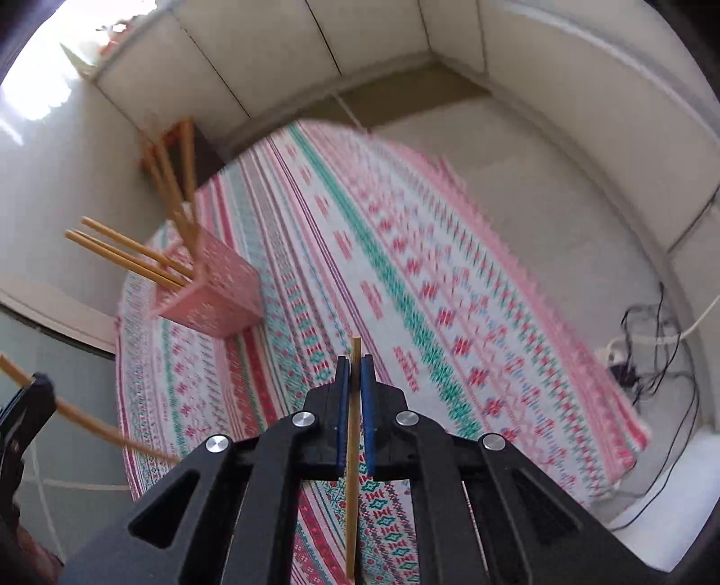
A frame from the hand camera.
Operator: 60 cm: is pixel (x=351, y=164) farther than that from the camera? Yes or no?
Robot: No.
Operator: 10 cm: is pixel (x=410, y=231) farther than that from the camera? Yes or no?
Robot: Yes.
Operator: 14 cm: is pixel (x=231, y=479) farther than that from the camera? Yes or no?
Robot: No.
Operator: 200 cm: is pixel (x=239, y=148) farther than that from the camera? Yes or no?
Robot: No.
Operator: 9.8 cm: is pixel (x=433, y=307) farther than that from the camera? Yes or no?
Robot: Yes.
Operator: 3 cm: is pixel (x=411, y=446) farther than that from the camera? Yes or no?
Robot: Yes.
